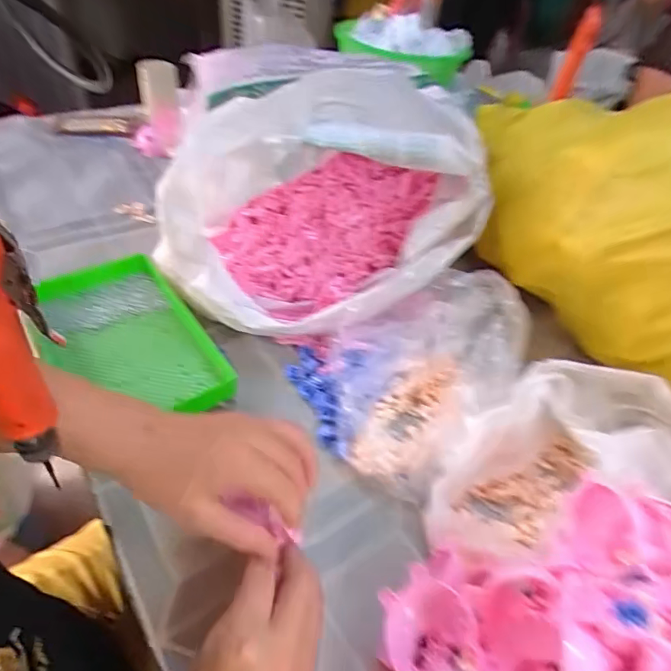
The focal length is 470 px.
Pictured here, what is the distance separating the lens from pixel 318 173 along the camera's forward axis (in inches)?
26.77

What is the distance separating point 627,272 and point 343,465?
0.333 meters

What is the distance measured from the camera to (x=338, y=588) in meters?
0.374

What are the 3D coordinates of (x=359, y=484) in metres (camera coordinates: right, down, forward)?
(0.023, 0.141, 0.446)

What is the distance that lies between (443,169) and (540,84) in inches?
61.17

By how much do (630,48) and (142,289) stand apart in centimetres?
262.6

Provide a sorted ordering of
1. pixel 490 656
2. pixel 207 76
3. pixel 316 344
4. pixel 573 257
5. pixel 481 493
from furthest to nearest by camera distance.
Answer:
pixel 207 76 > pixel 316 344 > pixel 573 257 > pixel 481 493 > pixel 490 656

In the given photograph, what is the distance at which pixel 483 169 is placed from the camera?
1.915 feet

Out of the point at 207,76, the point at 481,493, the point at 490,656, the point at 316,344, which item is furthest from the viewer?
the point at 207,76

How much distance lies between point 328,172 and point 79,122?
0.581 m

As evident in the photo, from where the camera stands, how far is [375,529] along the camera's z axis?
0.414 m

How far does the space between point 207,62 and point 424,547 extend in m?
0.844

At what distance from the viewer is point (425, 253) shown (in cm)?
58.3

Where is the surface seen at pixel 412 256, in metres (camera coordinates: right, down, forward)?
(0.096, -0.099, 0.587)

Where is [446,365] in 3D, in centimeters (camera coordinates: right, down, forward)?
(12.3, 3.4, 52.3)

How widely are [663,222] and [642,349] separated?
12.5cm

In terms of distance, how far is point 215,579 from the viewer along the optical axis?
0.369 metres

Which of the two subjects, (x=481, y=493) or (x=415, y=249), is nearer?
(x=481, y=493)

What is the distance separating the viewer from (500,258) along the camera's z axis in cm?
64.0

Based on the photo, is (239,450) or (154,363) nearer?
(239,450)

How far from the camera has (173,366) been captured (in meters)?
0.516

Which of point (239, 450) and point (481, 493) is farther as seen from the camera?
point (481, 493)

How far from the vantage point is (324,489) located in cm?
44.3
